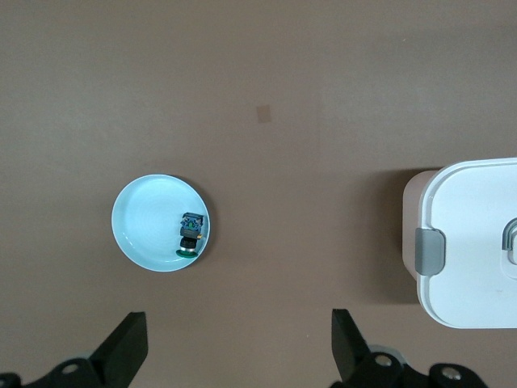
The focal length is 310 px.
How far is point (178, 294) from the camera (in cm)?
61.6
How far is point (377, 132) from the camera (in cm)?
54.7
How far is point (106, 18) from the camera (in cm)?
54.4
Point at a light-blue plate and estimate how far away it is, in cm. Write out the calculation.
Position in the image: (146, 222)
Edge pixels: (111, 223), (209, 223)
Size in pixels = 209 - 111 = 98 px
Physical size ≈ 18.4 cm
Distance = focal length × physical size / size in pixels = 310 × 18.4 / 98 = 58.2 cm
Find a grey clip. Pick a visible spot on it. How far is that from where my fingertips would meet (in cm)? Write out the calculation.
Where the fingertips would meet: at (241, 315), depth ≈ 16.4 cm
Grey clip: at (428, 251), depth ≈ 41.7 cm
Ahead = object depth - fingertip depth = 41.7 - 16.4 = 25.3 cm
Right of the fingertips ≈ 23.5 cm
Down from the fingertips ≈ 1.1 cm
Total distance = √(ahead² + right² + down²) = √(25.3² + 23.5² + 1.1²) = 34.5 cm
